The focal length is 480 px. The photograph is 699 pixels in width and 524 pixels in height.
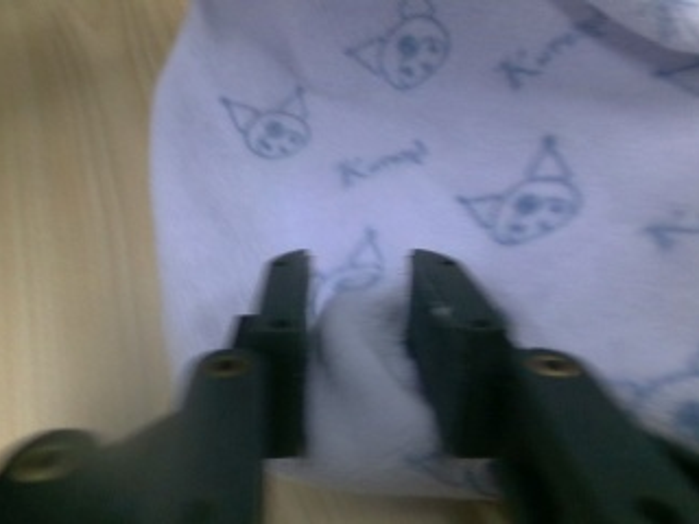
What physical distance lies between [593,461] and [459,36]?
0.375 ft

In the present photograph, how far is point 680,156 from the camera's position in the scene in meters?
0.105

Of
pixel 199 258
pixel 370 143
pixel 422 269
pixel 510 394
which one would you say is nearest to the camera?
pixel 510 394

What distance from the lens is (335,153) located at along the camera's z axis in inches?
5.54

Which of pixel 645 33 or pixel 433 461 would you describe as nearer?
pixel 433 461

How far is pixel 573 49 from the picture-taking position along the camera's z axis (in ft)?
0.395

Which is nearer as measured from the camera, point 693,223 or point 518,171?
point 693,223

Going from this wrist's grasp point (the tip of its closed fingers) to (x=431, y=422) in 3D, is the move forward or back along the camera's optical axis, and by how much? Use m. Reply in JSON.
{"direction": "back", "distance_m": 0.027}

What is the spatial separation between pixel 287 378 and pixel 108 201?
10.7cm

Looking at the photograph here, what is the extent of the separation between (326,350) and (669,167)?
0.270 feet

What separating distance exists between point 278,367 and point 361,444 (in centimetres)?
2.3

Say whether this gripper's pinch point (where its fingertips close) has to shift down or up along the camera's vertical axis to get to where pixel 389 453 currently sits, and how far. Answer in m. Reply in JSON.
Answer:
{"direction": "down", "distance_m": 0.025}

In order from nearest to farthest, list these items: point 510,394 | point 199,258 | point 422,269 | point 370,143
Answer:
1. point 510,394
2. point 422,269
3. point 199,258
4. point 370,143

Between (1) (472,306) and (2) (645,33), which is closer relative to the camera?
(1) (472,306)

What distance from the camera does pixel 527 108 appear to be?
126mm

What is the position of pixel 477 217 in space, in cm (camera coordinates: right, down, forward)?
(3.1, -1.1, 11.9)

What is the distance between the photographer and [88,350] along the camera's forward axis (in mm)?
122

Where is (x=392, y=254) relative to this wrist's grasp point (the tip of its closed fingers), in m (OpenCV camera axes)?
(0.009, -0.010, 0.003)

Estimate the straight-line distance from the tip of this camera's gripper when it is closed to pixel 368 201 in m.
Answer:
0.030

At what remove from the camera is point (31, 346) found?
125mm

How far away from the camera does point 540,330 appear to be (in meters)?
0.100

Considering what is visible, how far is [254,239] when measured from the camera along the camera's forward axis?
12.3 cm

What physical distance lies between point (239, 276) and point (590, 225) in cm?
8.0

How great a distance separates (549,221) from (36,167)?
16.8cm

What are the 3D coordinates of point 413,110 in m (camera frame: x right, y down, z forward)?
(0.018, -0.044, 0.139)

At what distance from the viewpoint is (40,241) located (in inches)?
5.67

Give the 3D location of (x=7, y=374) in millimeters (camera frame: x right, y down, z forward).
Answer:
(-93, 31, 121)
